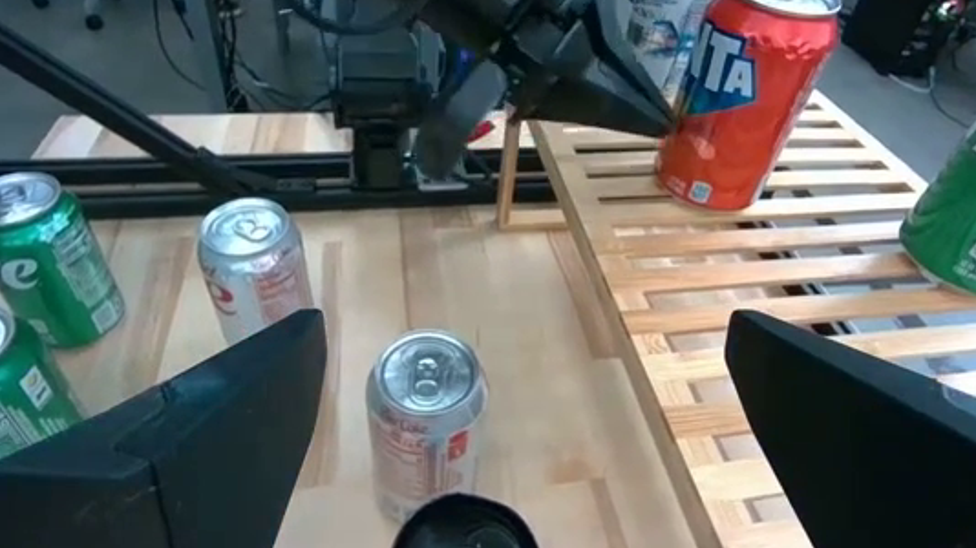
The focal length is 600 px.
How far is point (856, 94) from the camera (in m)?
2.813
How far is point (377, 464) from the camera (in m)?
0.339
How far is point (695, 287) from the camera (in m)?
0.305
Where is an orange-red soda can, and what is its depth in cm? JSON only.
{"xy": [744, 90], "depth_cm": 29.6}
